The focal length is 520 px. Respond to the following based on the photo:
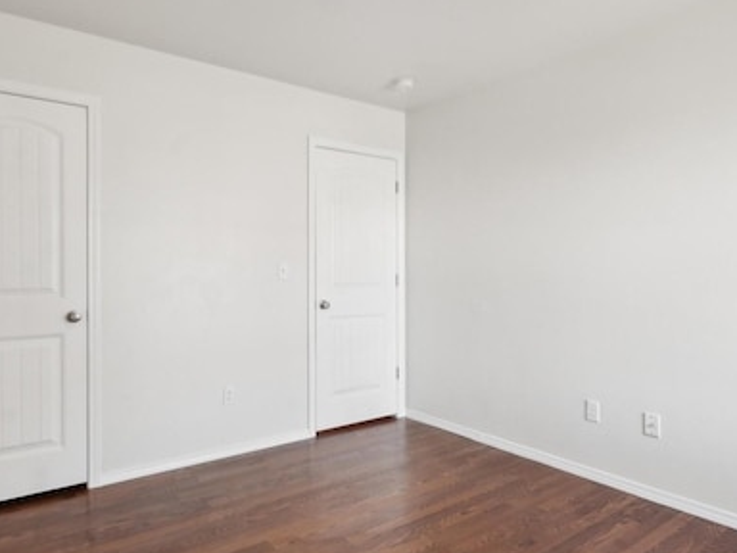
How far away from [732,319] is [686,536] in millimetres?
1009

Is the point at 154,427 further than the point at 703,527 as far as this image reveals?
Yes

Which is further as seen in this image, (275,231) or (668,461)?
(275,231)

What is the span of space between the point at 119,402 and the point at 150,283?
69 cm

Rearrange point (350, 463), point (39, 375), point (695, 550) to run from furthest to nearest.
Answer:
point (350, 463)
point (39, 375)
point (695, 550)

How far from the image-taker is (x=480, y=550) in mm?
2155

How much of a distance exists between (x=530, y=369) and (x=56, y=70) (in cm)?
317

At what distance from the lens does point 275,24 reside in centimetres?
273

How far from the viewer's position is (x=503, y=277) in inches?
138

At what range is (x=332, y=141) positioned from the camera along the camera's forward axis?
380 cm

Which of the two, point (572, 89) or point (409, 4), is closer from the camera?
point (409, 4)

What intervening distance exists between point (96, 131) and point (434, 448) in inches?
109

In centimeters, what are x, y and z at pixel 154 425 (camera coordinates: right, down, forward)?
(-125, 88, 295)

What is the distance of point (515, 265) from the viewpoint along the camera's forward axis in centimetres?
344

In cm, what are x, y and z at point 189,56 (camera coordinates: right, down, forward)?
(-106, -127, 312)

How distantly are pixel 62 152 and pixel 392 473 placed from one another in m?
2.51

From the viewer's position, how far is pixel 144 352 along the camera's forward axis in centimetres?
293

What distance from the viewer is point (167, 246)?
3.05m

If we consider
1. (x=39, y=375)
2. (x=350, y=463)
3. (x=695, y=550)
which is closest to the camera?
(x=695, y=550)

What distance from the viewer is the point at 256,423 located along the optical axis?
3.37 m

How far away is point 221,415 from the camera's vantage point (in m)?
3.22

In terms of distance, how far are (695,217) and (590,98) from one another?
0.91 meters

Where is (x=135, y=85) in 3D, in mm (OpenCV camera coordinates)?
(-1310, -1054, 2957)
